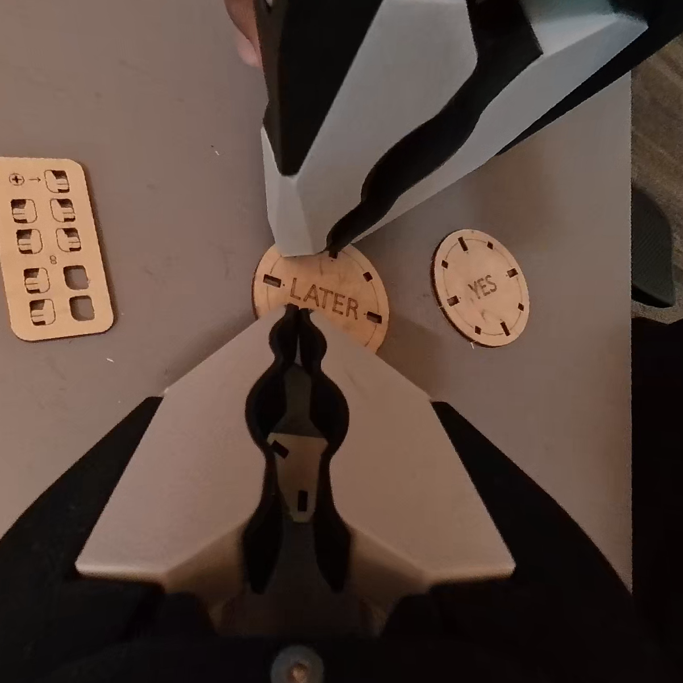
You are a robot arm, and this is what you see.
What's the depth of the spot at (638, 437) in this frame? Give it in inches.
9.3 inches, roughly.

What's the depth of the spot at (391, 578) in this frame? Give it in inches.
2.6 inches, roughly.

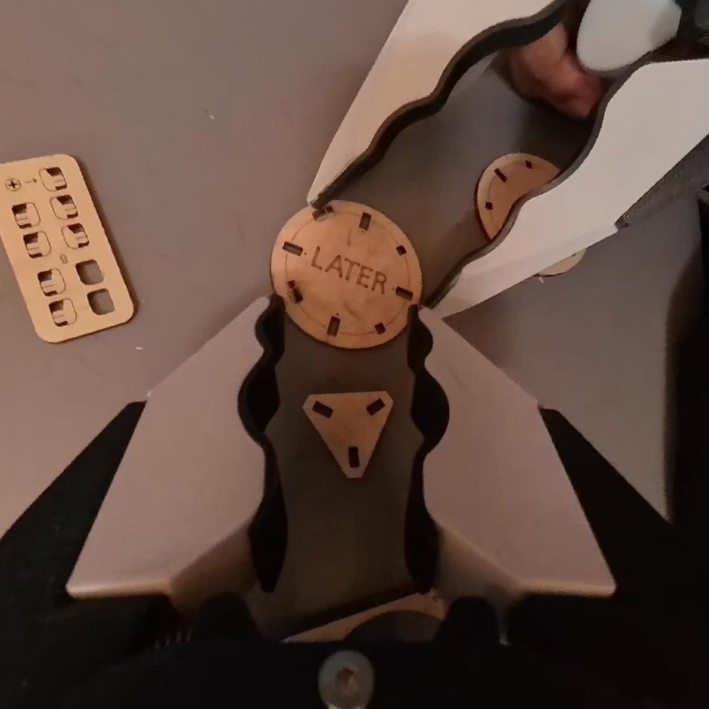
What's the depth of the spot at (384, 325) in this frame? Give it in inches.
6.4 inches, roughly.

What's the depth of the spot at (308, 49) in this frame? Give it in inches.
7.0 inches, roughly.

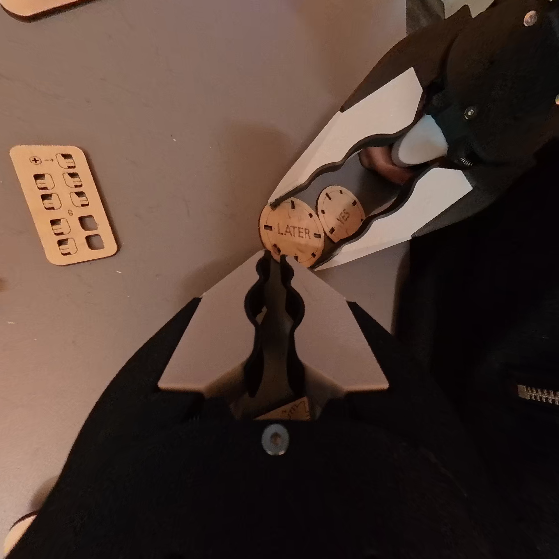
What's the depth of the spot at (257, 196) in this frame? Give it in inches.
6.2 inches, roughly.

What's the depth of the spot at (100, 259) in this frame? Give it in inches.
4.3 inches, roughly.

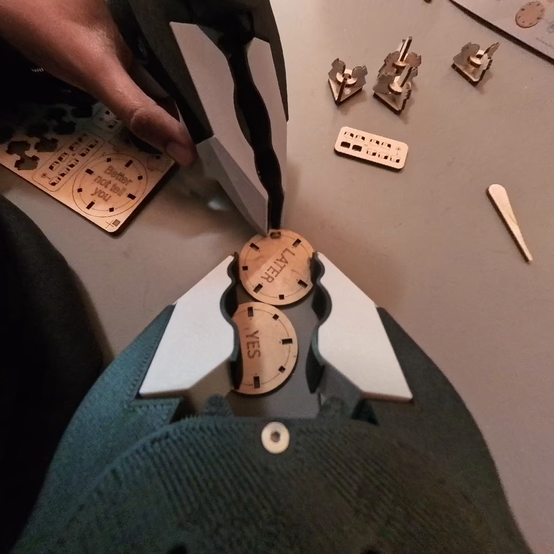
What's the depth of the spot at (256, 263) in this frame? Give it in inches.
6.1 inches, roughly.

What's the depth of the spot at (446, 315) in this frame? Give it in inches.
5.8 inches, roughly.

